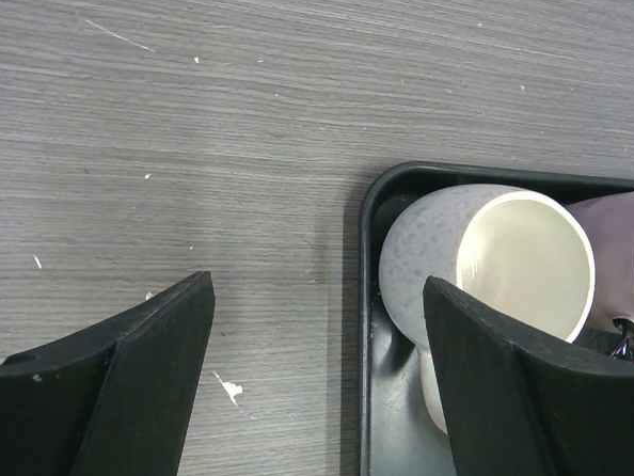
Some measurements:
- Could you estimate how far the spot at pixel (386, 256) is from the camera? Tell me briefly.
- Looks like 22.1 cm.
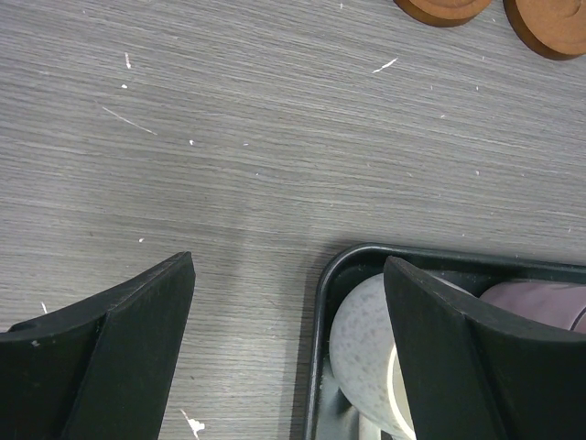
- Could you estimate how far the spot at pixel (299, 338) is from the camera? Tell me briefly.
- Looks like 25.1 cm.
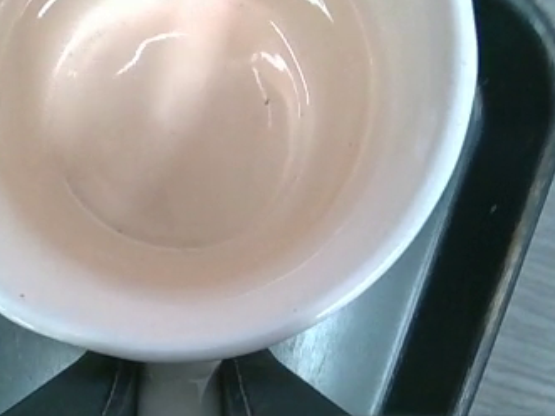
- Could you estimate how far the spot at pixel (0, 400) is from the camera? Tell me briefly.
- Looks like 19.3 cm.
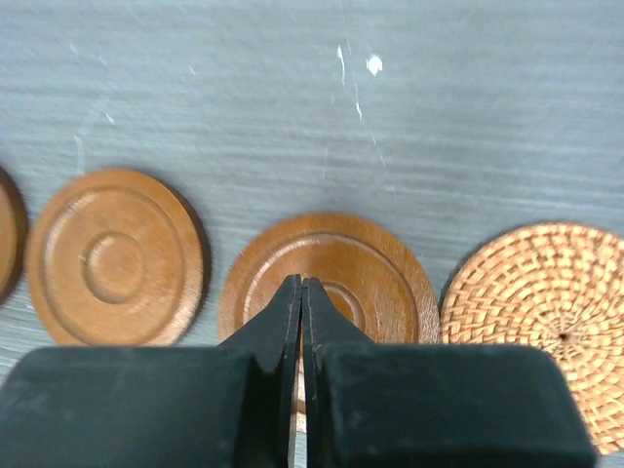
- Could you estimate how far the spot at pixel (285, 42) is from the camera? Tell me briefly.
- Looks like 20.2 cm.
